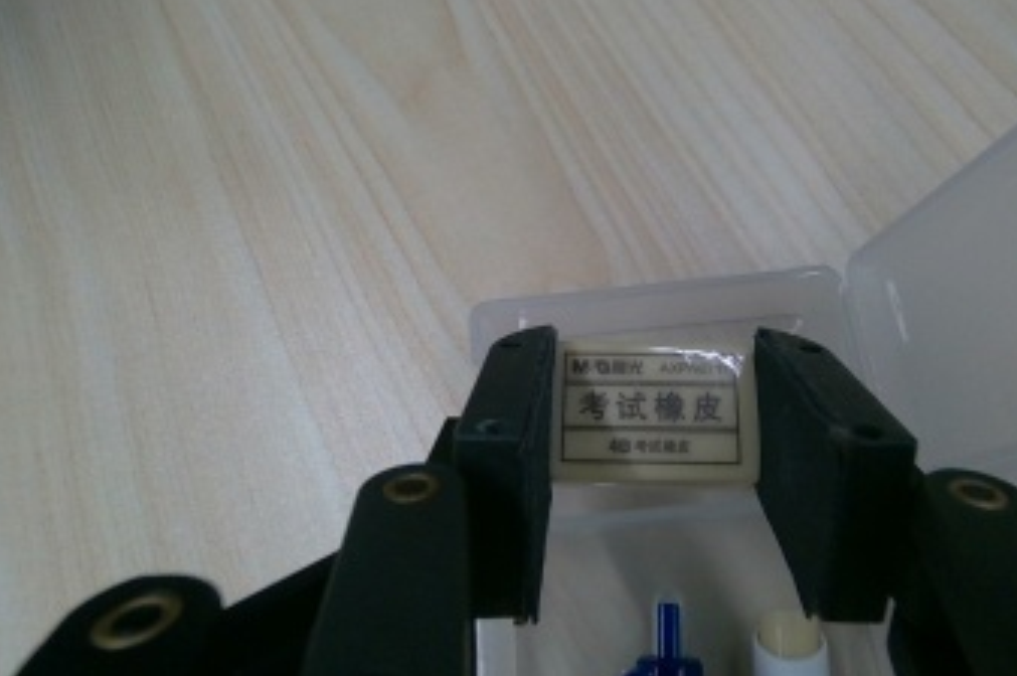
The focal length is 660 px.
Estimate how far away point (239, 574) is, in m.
0.131
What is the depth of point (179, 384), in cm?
14.5
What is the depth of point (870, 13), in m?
0.170
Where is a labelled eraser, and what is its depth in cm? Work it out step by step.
Position in the image: (653, 402)
Endpoints: (655, 479), (657, 347)
Span in the image = √((657 − 655)² + (479 − 347)²) = 132 px
True span ≈ 1.8 cm
Distance = focal length × true span / span in the image = 660 × 1.8 / 132 = 9.0 cm
